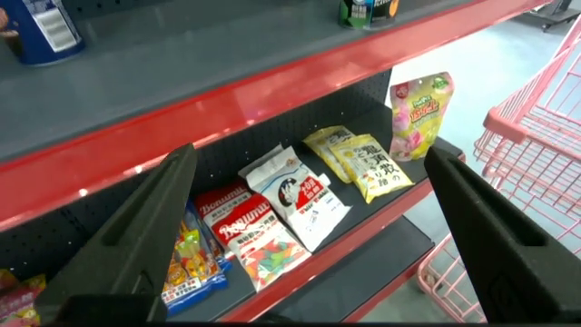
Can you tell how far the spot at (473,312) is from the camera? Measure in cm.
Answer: 92.1
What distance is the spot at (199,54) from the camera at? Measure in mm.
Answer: 305
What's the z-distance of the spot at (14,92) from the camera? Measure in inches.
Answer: 11.0
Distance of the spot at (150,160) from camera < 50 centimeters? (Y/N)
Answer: Y
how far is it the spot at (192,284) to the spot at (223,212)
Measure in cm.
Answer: 16.5
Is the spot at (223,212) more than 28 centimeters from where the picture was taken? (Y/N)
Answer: Y
